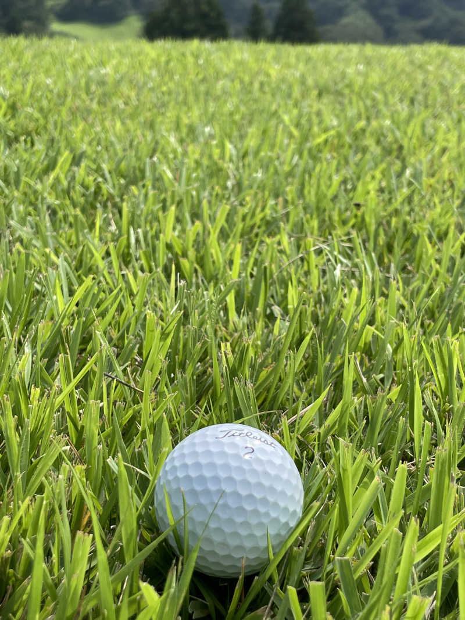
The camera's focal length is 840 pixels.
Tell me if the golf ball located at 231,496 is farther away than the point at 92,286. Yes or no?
No

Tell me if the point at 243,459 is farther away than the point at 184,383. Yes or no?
No

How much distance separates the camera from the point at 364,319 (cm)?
Maybe 33 cm.

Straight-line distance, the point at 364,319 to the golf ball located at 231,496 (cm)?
About 12 cm.

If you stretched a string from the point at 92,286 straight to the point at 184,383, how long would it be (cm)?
Estimated: 7 cm.

